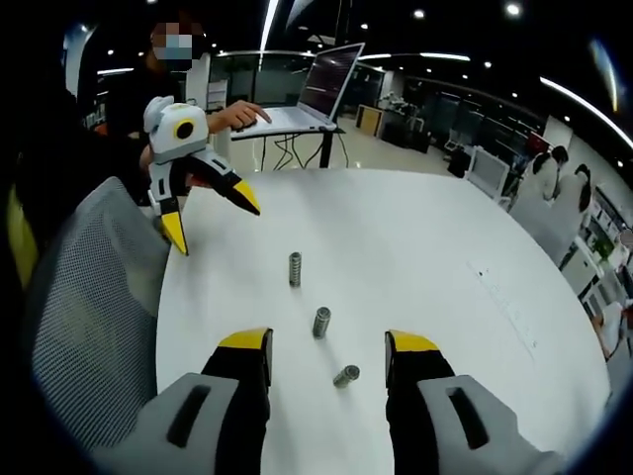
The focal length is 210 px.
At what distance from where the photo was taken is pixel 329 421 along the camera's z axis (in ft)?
0.52

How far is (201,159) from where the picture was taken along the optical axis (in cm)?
22.4

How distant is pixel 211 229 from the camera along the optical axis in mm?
354

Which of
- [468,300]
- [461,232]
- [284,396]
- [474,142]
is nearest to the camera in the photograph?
[284,396]

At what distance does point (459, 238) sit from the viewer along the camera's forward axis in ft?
1.46

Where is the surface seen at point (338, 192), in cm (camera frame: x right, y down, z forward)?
(3.6, -12.4, 51.7)

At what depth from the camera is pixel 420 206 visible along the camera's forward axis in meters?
0.54

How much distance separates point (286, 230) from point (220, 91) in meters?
5.74

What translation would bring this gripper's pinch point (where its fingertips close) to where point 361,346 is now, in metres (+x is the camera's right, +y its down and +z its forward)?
(0.041, 0.067, 0.107)

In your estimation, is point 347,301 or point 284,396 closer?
point 284,396

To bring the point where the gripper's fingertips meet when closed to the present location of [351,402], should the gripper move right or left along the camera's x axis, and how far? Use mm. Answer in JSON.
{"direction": "right", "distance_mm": 25}

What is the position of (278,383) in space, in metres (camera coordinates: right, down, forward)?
(-0.050, 0.153, 0.185)

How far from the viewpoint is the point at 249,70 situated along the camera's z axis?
3711 mm

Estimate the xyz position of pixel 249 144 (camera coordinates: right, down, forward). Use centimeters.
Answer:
(-117.7, -152.4, 290.1)

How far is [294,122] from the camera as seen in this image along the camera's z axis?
19.01 inches

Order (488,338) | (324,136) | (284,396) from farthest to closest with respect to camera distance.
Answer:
(324,136) → (488,338) → (284,396)

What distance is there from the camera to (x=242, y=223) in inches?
14.96

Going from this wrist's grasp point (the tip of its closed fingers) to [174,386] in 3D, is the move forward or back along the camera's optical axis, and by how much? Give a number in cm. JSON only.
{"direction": "back", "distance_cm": 7.8}

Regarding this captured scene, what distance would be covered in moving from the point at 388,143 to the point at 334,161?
7.416ft

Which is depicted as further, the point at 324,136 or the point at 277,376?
the point at 324,136

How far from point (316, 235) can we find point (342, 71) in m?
0.42

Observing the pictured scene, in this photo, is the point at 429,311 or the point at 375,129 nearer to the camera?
the point at 429,311

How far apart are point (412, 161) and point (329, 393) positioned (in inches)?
164.37

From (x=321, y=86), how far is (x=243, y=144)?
288.5 centimetres

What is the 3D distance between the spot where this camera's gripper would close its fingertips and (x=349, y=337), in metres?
0.13

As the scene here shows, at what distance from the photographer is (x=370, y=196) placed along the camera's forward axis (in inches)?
20.73

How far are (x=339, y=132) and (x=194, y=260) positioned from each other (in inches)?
18.11
